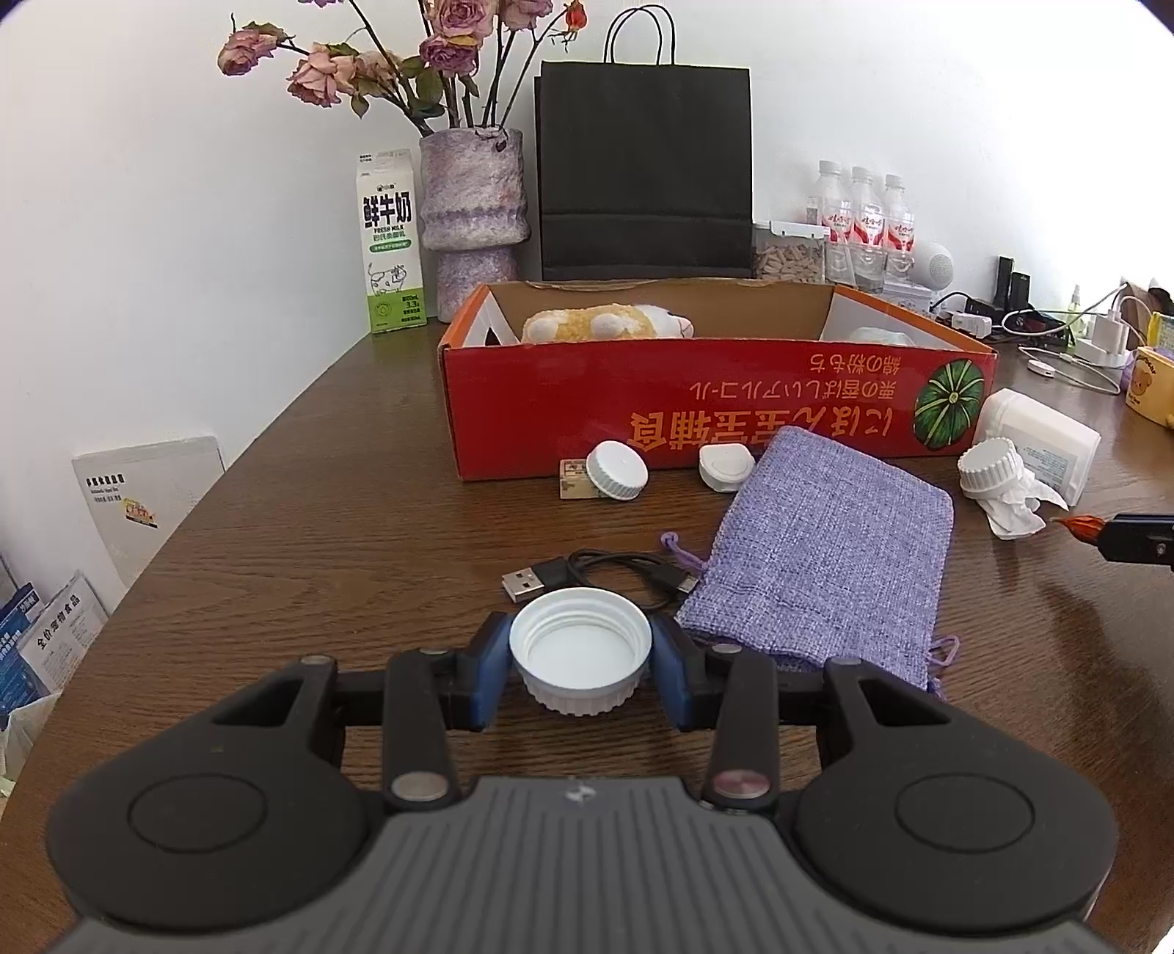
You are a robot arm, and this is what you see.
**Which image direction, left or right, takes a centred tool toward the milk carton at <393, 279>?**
left

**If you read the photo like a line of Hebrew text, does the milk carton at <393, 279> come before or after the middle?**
after

